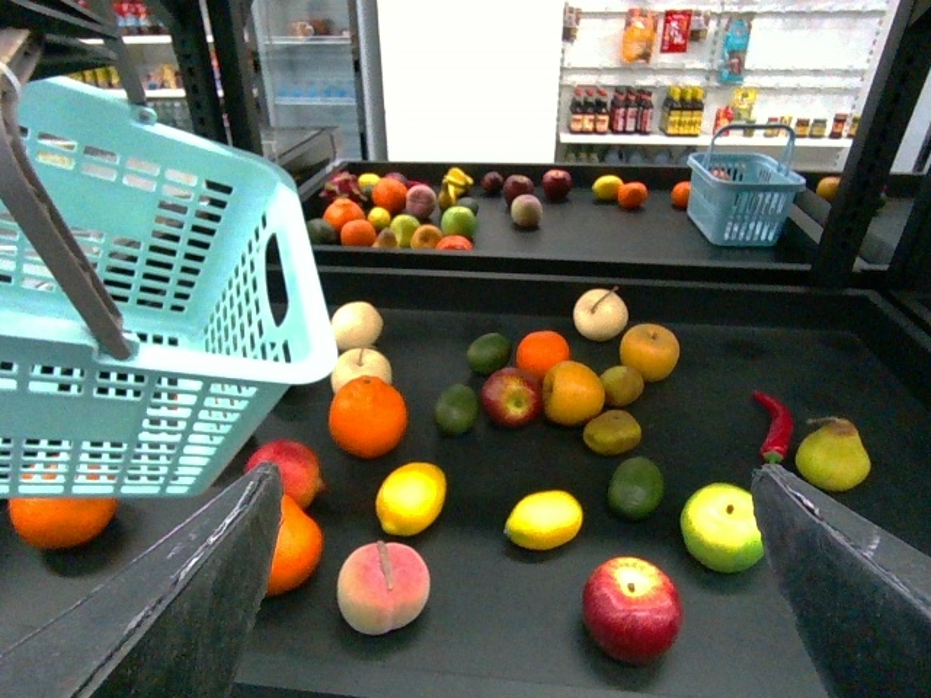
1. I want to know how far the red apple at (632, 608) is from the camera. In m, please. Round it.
~0.49m.
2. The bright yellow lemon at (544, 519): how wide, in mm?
~83mm.
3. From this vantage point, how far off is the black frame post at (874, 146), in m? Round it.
~0.98m.
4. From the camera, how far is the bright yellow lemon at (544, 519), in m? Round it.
~0.61m.
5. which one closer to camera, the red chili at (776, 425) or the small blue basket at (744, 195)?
The red chili.
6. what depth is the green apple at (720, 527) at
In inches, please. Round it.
~23in.
